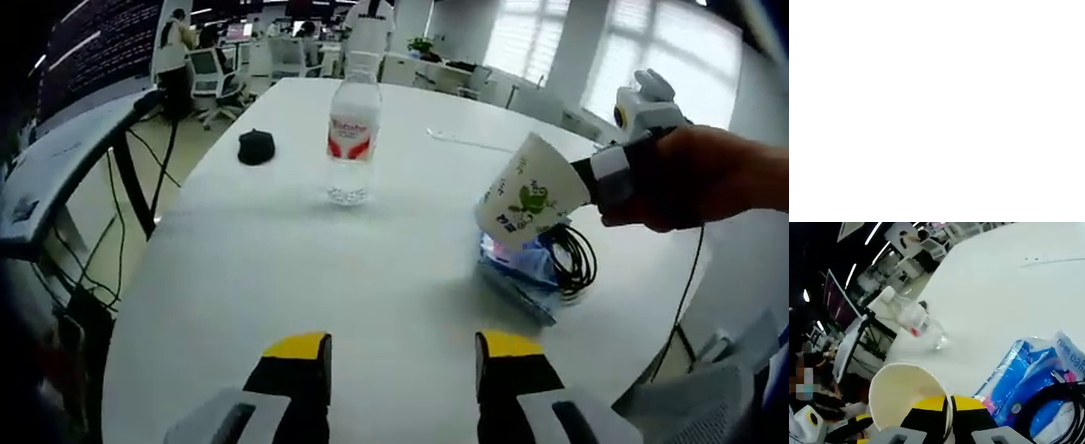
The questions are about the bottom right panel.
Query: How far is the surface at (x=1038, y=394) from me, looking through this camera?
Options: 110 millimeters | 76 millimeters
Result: 110 millimeters
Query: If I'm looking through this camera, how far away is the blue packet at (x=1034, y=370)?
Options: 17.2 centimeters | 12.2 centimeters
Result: 12.2 centimeters
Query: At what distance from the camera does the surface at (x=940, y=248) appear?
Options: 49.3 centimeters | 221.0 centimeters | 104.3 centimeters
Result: 221.0 centimeters
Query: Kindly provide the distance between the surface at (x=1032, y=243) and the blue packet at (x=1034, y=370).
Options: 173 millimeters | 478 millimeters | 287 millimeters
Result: 478 millimeters
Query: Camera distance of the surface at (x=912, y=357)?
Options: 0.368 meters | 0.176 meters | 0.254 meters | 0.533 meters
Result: 0.368 meters
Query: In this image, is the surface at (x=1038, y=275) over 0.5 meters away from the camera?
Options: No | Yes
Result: No
